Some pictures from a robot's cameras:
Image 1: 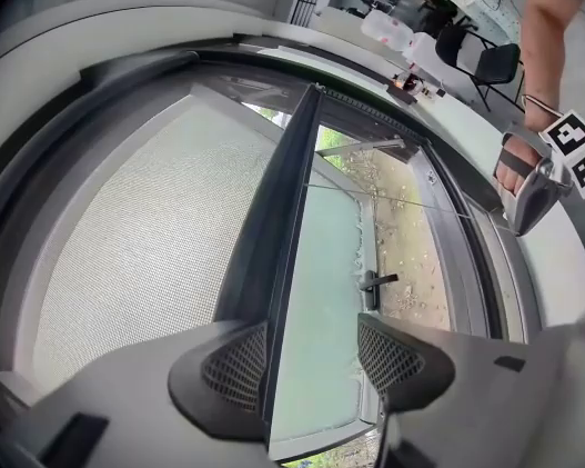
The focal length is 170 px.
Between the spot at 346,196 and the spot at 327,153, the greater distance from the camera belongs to the spot at 346,196.
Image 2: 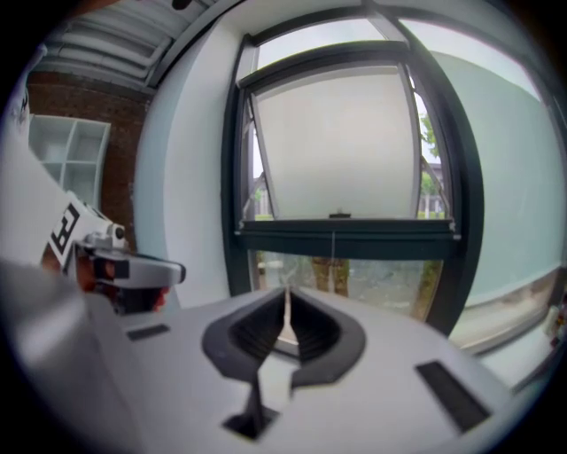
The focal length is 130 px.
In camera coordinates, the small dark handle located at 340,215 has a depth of 68 centimeters.
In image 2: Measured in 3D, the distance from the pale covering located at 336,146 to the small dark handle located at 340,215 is 35 centimeters.
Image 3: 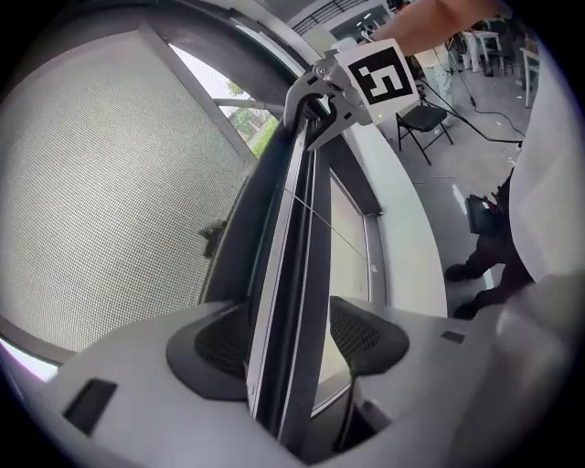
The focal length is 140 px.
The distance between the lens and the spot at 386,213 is 79 centimeters.
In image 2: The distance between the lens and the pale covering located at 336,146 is 58 centimeters.
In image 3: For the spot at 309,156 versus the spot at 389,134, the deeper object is the spot at 389,134.
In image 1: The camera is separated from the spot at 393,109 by 38 centimeters.
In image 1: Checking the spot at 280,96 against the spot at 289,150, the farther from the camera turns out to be the spot at 280,96.
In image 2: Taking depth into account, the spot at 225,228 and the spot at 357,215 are 66 centimeters apart.
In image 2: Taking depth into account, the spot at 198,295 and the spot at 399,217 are 101 centimeters apart.
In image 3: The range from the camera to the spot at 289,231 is 18 centimeters.
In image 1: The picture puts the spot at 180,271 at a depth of 26 centimeters.
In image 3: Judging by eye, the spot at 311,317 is 15 centimeters from the camera.
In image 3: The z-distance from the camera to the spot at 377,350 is 5 centimeters.
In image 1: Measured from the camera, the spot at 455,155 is 42 centimeters away.
